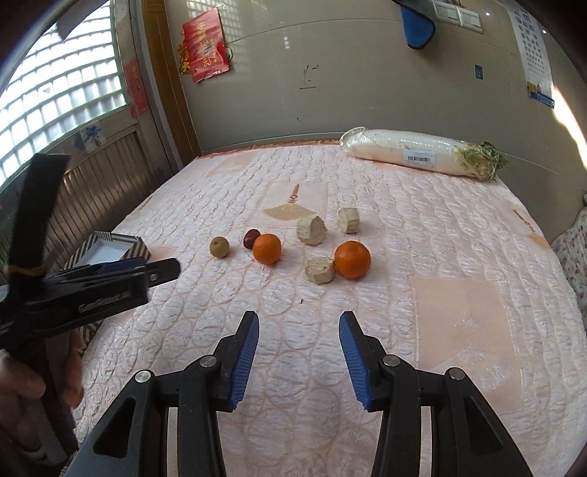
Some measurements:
i need the depth for the point at <305, 149>
A. 50.2 centimetres
B. 25.5 centimetres
=> A. 50.2 centimetres
How much farther from the camera is the point at <160, 303> than the point at <401, 353>?
A. 4.8 centimetres
B. 7.3 centimetres
=> B. 7.3 centimetres
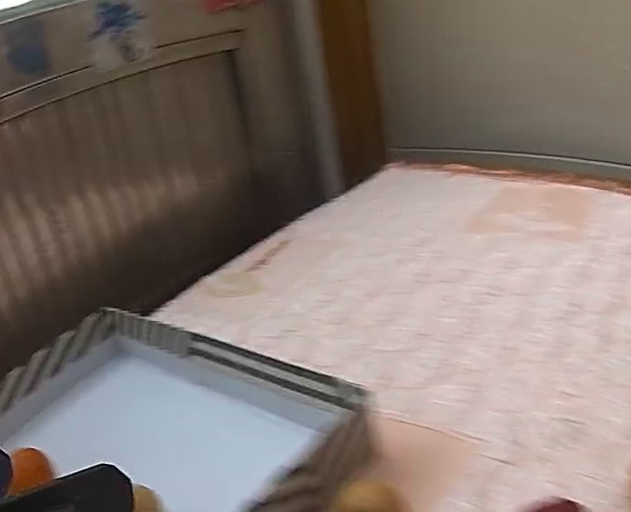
i need the depth for the point at <170, 64>
A. 89.7 centimetres
B. 135.8 centimetres
C. 59.2 centimetres
D. 39.1 centimetres
=> C. 59.2 centimetres
How much farther from the camera is the point at <104, 195> than the point at <92, 412>?
A. 111.1 centimetres
B. 23.2 centimetres
C. 50.8 centimetres
=> B. 23.2 centimetres
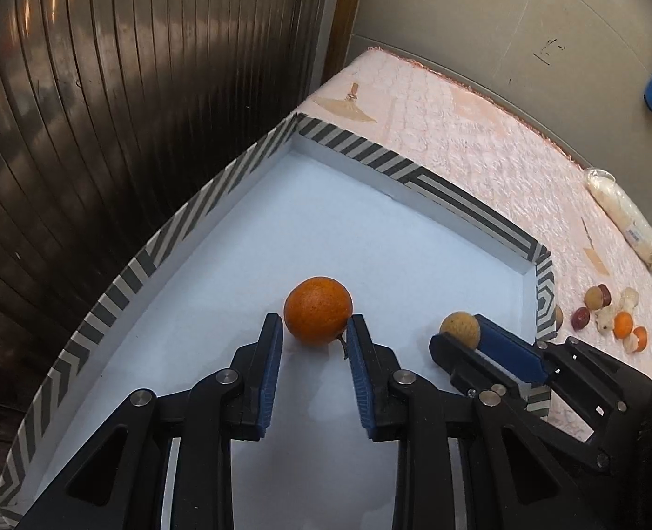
i need the depth for the point at <471, 405>
A. 7.2 centimetres
B. 3.5 centimetres
=> A. 7.2 centimetres
